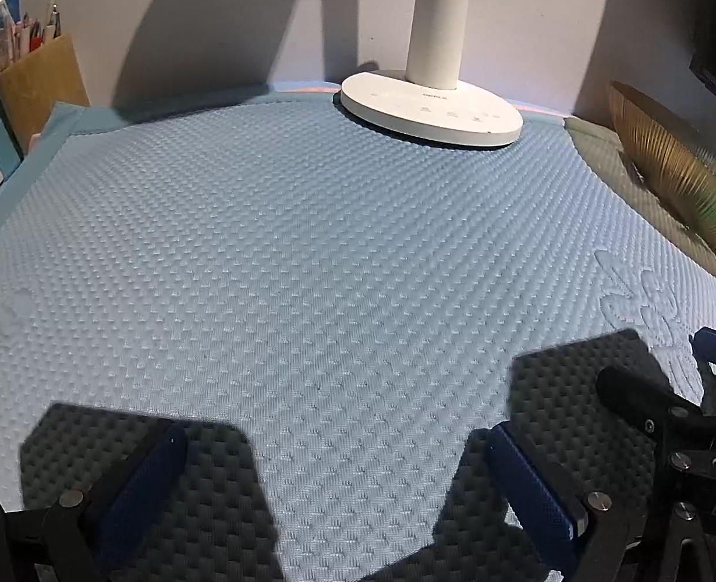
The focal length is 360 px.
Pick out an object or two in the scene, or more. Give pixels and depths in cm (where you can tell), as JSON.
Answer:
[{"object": "white desk lamp", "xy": [430, 105], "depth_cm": 24.7}, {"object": "light blue textured mat", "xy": [279, 256], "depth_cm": 15.3}, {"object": "brown pen holder", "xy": [38, 83]}]

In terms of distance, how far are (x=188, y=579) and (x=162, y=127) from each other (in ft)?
0.966

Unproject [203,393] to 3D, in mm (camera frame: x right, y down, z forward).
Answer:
(-52, 34, 110)

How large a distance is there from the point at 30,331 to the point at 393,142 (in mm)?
243

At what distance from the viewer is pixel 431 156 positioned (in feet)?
0.732

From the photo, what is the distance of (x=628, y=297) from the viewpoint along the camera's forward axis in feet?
0.523

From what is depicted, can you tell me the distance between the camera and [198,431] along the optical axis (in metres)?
0.101

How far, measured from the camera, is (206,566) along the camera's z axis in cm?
7.4

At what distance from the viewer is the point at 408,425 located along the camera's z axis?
11.0 centimetres

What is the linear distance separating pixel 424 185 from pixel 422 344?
105 millimetres

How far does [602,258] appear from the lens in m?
0.177

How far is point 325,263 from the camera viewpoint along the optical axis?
15.2cm

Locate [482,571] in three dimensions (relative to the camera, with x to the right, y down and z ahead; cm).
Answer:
(4.0, 8.3, 7.9)

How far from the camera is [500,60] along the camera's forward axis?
12.79 inches

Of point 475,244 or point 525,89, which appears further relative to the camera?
point 525,89

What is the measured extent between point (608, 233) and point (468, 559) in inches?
8.35

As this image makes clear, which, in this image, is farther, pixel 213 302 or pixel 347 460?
pixel 213 302

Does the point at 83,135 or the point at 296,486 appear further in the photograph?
the point at 83,135
